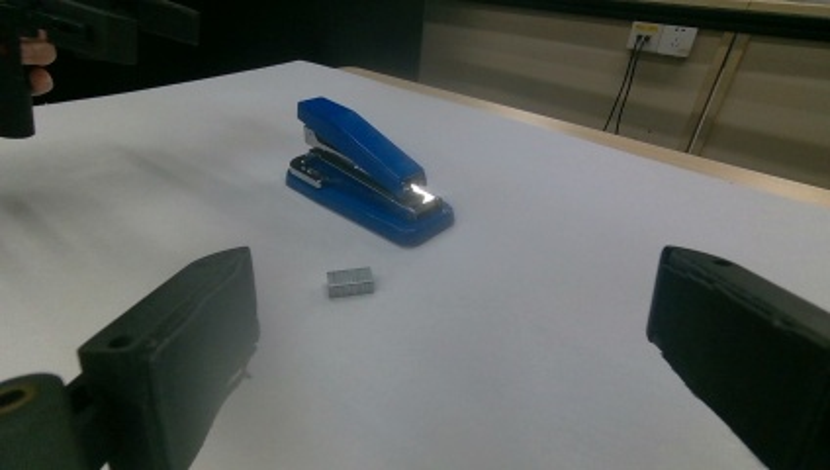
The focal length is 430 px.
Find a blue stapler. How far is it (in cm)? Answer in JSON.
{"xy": [355, 173], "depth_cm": 29.3}
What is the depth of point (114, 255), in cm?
24.7
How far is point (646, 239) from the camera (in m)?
0.277
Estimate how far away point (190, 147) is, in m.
0.380
